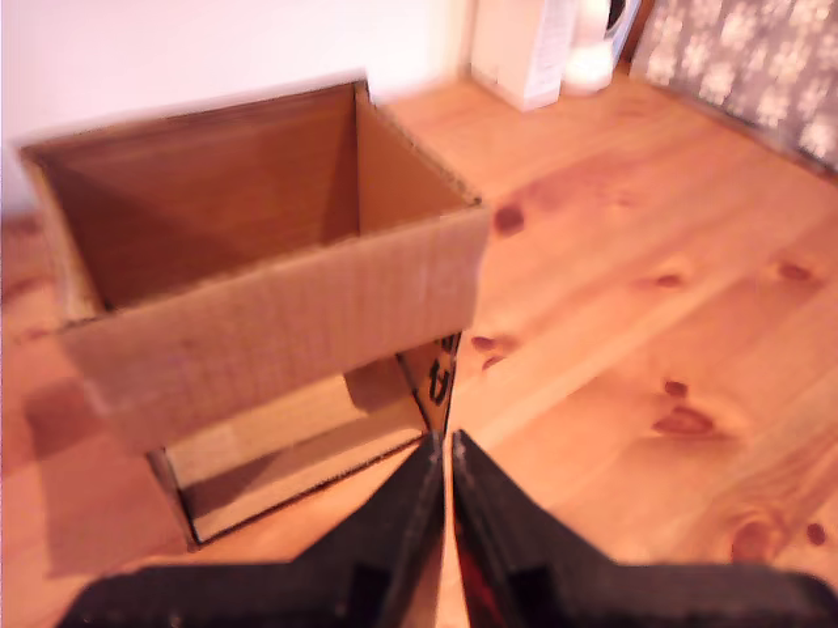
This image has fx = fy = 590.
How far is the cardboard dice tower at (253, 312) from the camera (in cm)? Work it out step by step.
Actual size ≈ 14.9 cm
Edges: (68, 352), (479, 265)
Apparent size = sqrt((479 - 68)^2 + (352 - 265)^2) = 420 px
Distance = focal length * actual size / apparent size = 590 * 14.9 / 420 = 20.9 cm
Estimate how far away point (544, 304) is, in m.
0.436
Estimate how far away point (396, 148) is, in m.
0.265
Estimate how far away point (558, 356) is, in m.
0.403
